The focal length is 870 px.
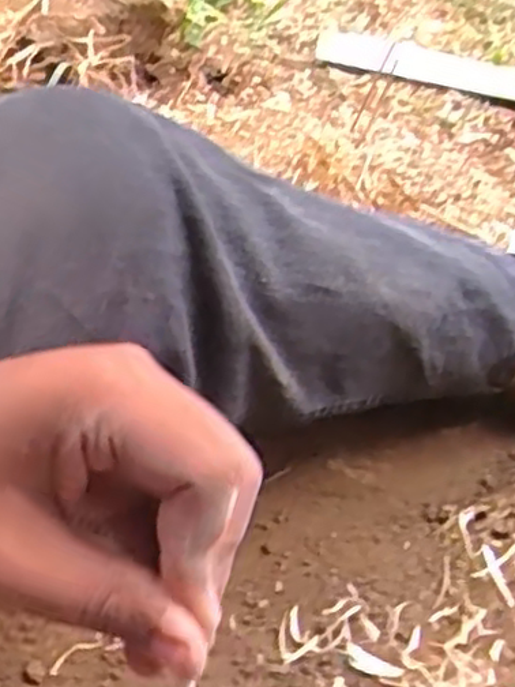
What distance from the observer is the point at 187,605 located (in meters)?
0.249

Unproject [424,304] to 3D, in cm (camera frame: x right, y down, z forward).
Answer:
(10.9, -2.6, 56.8)

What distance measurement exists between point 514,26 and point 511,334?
3.057 ft

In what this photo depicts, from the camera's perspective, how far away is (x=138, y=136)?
44.2 centimetres

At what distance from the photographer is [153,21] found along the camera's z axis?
2.873 ft

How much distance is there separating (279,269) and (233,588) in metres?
0.203

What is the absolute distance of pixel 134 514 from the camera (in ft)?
0.972

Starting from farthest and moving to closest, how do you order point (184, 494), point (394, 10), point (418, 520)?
1. point (394, 10)
2. point (418, 520)
3. point (184, 494)

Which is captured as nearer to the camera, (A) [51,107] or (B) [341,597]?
(A) [51,107]

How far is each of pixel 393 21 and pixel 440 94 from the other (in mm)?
183

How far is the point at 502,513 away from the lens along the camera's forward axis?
0.644 metres

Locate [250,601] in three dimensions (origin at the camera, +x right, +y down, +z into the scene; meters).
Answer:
(-0.005, 0.156, 0.551)

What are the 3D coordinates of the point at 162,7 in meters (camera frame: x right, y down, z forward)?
(-0.099, -0.348, 0.869)

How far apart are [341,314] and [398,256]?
71mm

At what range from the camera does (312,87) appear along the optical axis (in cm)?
104.9

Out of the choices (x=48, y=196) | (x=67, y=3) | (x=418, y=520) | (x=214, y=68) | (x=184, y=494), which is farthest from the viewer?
(x=214, y=68)

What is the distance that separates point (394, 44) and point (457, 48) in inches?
4.52

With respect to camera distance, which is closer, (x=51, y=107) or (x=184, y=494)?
(x=184, y=494)

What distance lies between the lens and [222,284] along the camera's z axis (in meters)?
0.474

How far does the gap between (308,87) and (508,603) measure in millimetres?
667

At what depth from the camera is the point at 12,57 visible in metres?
0.770

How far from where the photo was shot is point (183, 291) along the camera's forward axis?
0.457m

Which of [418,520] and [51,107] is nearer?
[51,107]
